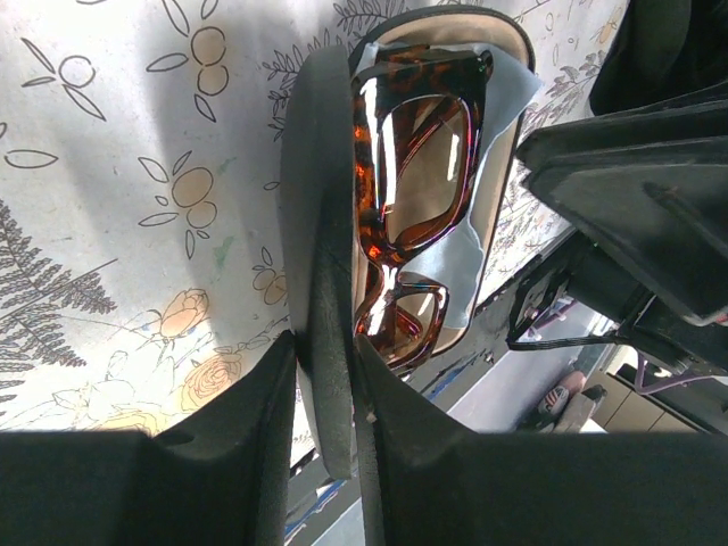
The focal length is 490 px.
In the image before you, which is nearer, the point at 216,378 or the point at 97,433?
the point at 97,433

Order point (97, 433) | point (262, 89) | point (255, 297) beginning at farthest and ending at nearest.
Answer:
point (255, 297) → point (262, 89) → point (97, 433)

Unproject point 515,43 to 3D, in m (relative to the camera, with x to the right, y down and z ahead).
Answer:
(0.046, -0.069, 0.151)

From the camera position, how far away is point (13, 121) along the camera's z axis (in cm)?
9.3

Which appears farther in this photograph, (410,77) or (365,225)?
(365,225)

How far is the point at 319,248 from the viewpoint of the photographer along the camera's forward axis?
0.113 metres

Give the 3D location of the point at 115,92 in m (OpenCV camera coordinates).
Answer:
(-0.055, -0.040, 0.105)

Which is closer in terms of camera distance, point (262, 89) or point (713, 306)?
point (262, 89)

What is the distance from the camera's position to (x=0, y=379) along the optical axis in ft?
0.387

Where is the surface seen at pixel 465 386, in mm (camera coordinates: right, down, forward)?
(91, 103, 448)

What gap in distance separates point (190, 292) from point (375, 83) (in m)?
0.084

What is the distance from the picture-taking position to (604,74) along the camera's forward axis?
0.308 meters

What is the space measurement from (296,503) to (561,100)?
0.956 ft

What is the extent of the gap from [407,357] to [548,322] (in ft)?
1.226

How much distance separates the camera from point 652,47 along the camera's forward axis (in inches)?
11.80

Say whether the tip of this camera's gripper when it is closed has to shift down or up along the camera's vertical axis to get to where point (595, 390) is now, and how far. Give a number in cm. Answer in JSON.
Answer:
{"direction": "down", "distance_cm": 19.5}

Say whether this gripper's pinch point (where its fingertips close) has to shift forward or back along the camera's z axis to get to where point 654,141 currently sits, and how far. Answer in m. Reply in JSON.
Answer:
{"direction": "forward", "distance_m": 0.025}

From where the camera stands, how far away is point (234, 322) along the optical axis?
17.5 centimetres

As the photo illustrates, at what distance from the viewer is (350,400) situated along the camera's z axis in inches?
5.46

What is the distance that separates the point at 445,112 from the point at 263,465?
11.2 cm

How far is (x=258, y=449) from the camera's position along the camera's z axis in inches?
2.77

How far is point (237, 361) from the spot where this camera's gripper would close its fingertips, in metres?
0.056

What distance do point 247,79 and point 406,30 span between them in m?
0.046

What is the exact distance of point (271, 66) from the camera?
132 mm

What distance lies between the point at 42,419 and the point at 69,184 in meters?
0.073

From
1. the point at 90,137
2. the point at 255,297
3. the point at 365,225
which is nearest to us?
the point at 90,137

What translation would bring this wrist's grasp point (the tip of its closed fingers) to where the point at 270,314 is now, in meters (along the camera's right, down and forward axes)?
(-0.025, -0.004, 0.040)
